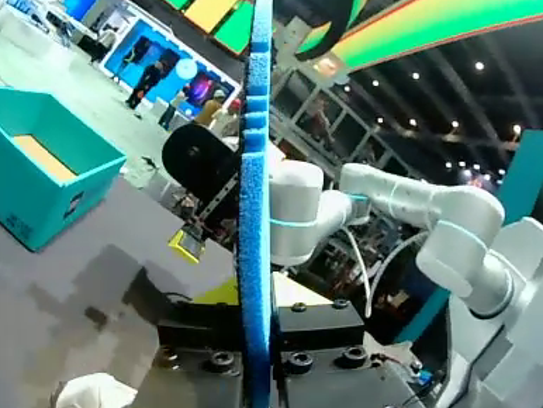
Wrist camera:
the insole at [253, 253] observed depth (m): 0.07
pixel [369, 103] observed depth (m): 6.63
pixel [412, 17] observed depth (m): 4.15
pixel [418, 97] observed depth (m): 6.40
pixel [120, 185] observed depth (m): 0.87
pixel [141, 80] observed depth (m): 6.14
depth separation pixel [215, 397] to pixel [54, 86] (m): 3.21
